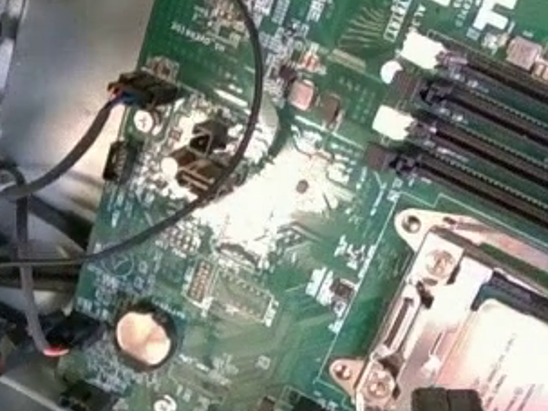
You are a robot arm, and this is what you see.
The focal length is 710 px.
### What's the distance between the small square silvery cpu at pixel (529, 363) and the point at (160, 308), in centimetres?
In the real scene, the small square silvery cpu at pixel (529, 363) and the point at (160, 308) are separated by 12.3 centimetres, point to point.

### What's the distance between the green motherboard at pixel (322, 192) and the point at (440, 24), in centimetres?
In the real scene, the green motherboard at pixel (322, 192) and the point at (440, 24) are separated by 6.0 centimetres, point to point.

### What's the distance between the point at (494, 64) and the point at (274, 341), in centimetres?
In the real scene, the point at (494, 64) and the point at (274, 341) are separated by 11.3 centimetres, point to point.

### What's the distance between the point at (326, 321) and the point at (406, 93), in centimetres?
In the real scene, the point at (326, 321) and the point at (406, 93) are separated by 8.3 centimetres, point to point.

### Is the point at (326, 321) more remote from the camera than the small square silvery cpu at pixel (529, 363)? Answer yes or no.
yes

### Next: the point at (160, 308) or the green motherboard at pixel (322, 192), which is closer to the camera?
Comparing how far the point at (160, 308) and the green motherboard at pixel (322, 192) are from the camera, the nearer is the green motherboard at pixel (322, 192).

